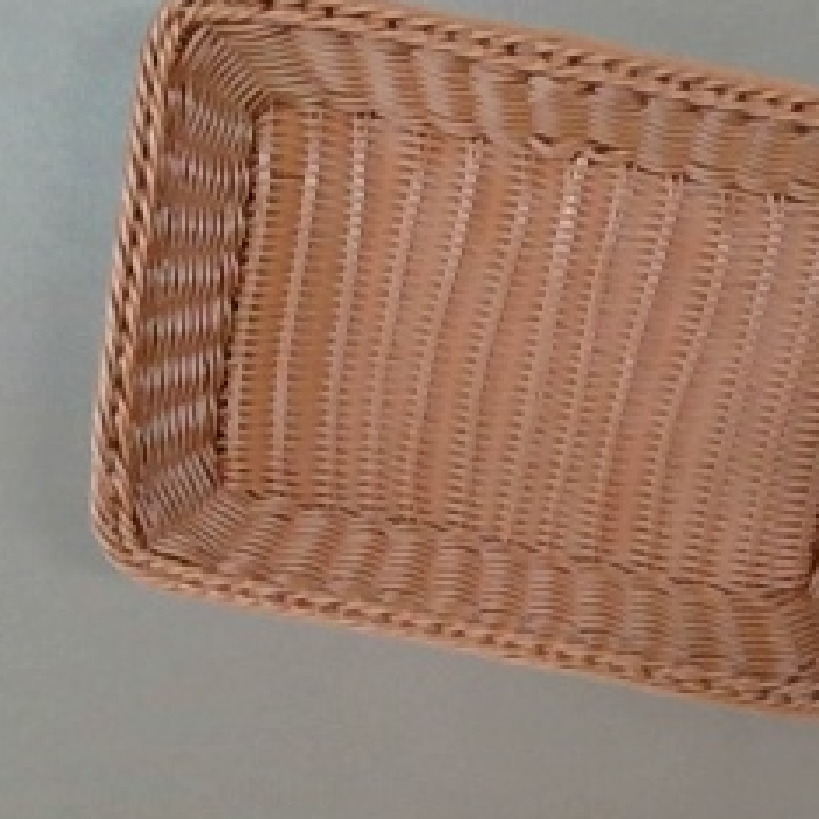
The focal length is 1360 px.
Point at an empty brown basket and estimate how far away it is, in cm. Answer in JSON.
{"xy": [173, 351], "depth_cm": 57.0}
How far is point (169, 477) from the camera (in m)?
0.585
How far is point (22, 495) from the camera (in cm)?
61.9
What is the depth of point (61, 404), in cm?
61.0
